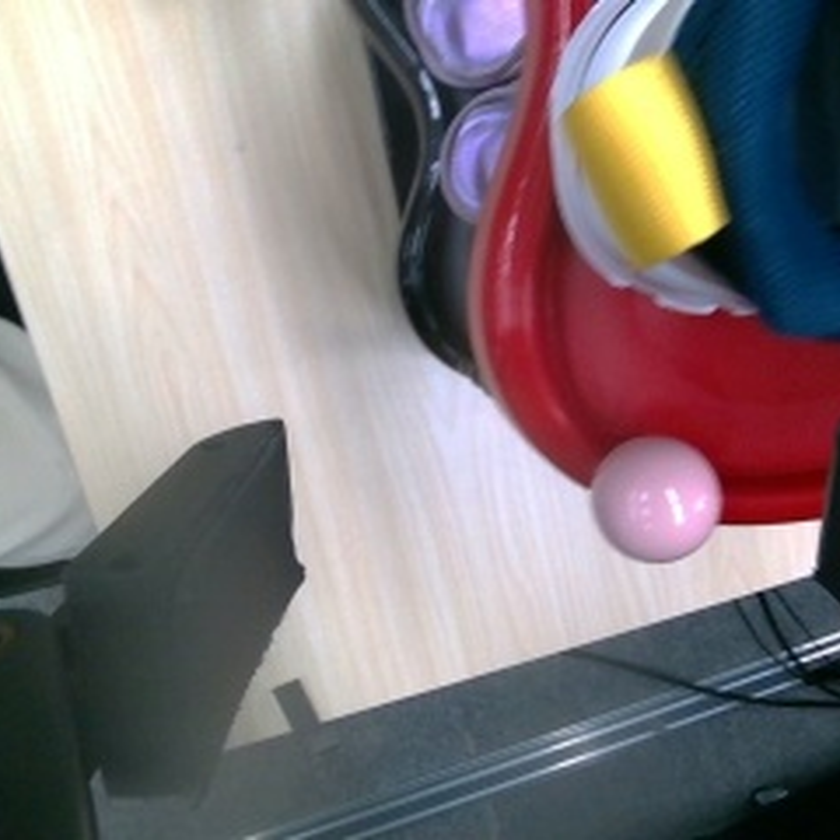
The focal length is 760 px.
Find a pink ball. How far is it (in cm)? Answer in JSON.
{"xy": [656, 495], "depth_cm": 17.8}
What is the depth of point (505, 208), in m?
0.192
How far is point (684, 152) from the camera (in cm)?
8.3
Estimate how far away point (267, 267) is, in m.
0.479
